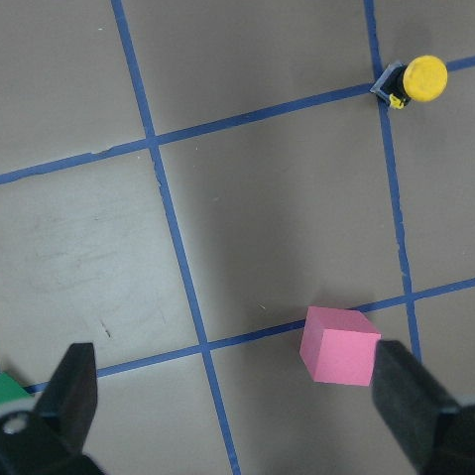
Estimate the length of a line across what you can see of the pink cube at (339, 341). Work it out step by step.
True size ≈ 8.1 cm
Edge pixels: (336, 382), (343, 309)
Size in the image = √((343 − 336)² + (382 − 309)²) = 73 px
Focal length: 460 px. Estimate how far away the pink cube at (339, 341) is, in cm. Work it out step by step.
Distance from the camera = focal length × true size ÷ size in the image = 460 × 8.1 ÷ 73 = 51.0 cm
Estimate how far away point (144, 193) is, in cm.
48.7
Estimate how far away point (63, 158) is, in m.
0.475
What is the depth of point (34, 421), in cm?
9.9
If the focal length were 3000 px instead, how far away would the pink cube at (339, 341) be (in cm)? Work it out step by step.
Distance from the camera = focal length × true size ÷ size in the image = 3000 × 8.1 ÷ 73 = 332.9 cm
